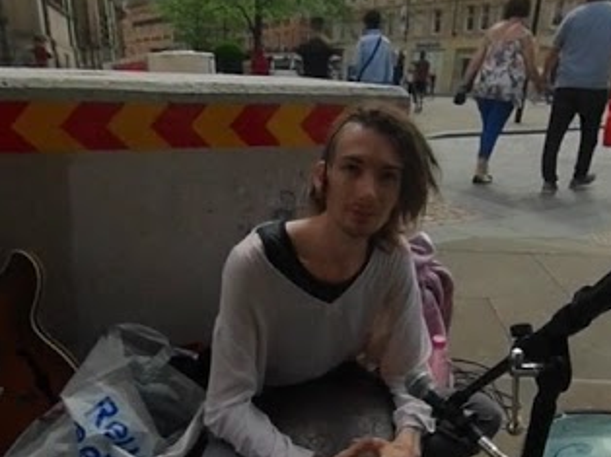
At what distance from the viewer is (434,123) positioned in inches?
563

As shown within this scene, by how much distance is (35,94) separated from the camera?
7.32 ft

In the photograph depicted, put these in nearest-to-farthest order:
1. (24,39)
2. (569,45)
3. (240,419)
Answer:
(240,419)
(569,45)
(24,39)

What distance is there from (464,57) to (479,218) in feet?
146

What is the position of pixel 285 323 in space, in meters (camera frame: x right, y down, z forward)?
(-0.07, 0.32, 1.85)

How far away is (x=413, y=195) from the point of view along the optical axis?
1849mm

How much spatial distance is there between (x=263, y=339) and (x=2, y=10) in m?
23.8

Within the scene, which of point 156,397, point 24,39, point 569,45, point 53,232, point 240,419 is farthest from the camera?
point 24,39

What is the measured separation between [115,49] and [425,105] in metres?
37.5

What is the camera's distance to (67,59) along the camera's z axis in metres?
29.3

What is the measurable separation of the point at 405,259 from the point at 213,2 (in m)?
33.2

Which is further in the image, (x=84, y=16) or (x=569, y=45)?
(x=84, y=16)

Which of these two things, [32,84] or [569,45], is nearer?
[32,84]

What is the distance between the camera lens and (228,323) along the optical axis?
5.76 feet

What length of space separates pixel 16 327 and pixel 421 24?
52853 mm

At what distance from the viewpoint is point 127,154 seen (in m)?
2.46

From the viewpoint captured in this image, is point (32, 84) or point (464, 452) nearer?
point (464, 452)

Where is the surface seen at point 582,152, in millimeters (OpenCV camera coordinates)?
(3363, -892, 6871)

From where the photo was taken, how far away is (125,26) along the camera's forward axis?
6709 centimetres

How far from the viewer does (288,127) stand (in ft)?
8.84

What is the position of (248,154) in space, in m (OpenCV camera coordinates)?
(-0.26, -0.33, 2.68)

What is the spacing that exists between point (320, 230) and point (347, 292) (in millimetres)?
226

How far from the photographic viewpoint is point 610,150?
9999 millimetres
